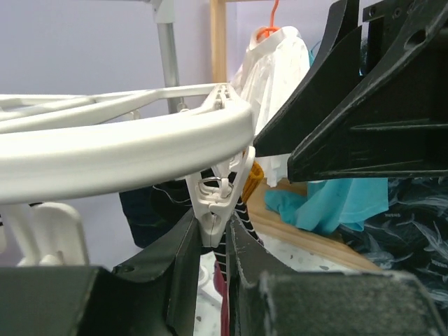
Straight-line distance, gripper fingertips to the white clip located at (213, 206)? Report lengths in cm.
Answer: approx 3.3 centimetres
